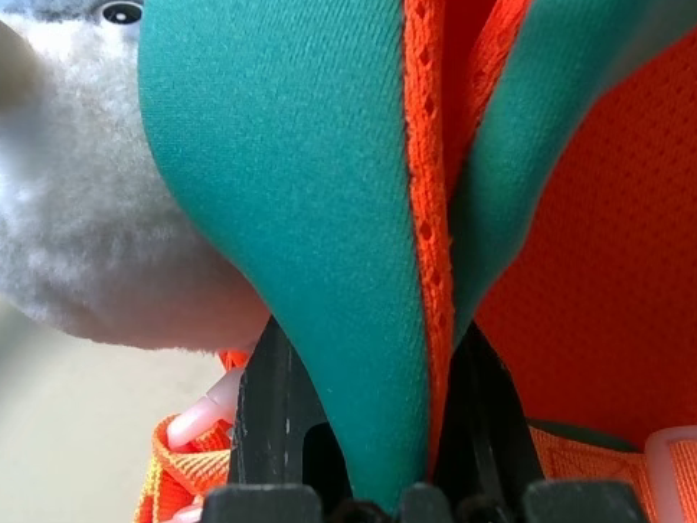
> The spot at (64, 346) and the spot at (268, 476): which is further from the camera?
spot at (64, 346)
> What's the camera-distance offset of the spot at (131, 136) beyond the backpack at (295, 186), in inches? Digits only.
0.9
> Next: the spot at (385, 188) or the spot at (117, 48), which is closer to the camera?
spot at (385, 188)
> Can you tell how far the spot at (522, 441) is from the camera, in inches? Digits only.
3.2
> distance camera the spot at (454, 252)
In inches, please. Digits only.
2.9
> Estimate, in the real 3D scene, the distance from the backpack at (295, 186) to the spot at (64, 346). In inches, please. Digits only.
15.1
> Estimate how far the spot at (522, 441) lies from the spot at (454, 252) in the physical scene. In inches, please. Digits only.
1.1
